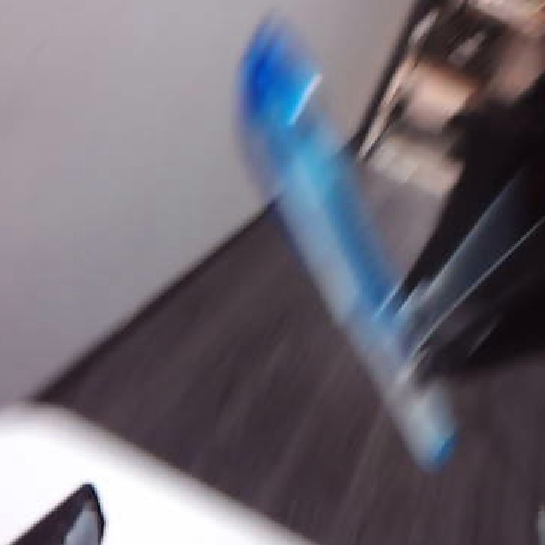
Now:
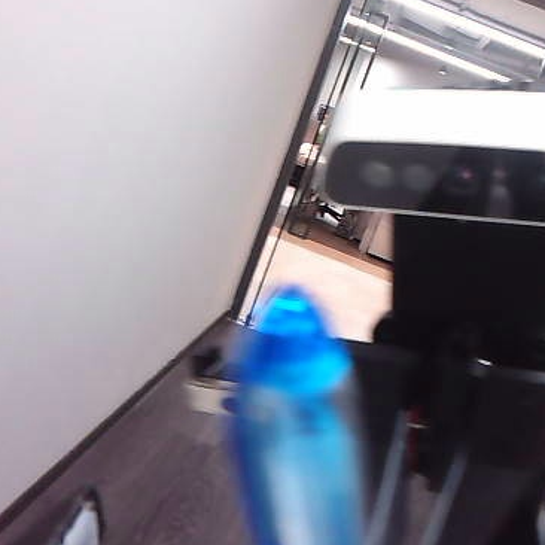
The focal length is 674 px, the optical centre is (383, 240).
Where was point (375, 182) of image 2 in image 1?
moved
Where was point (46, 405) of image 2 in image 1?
[189, 208]
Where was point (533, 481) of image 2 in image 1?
moved
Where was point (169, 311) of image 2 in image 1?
hidden
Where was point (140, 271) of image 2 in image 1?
hidden
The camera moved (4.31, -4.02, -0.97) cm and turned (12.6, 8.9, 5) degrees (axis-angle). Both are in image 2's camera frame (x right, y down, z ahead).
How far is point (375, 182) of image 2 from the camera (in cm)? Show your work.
In image 1: it moved, so can't triangulate
Depth by eye ~ 16.7 cm
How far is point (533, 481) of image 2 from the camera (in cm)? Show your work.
In image 1: it moved, so can't triangulate
Depth by eye ~ 16.1 cm
